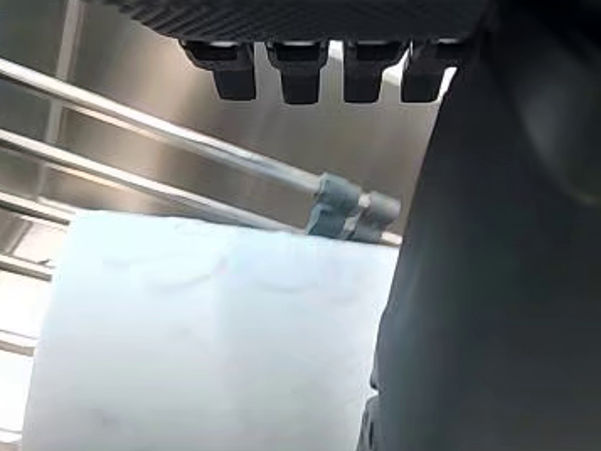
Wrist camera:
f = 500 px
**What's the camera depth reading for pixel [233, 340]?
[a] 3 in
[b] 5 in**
b

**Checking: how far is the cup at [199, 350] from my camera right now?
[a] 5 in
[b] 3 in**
a

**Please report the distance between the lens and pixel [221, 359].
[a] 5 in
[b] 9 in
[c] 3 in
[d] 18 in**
a

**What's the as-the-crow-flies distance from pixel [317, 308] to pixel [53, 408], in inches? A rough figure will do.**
3 in

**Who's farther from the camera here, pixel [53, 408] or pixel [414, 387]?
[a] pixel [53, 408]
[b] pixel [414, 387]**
a

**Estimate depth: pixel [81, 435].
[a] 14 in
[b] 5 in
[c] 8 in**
b

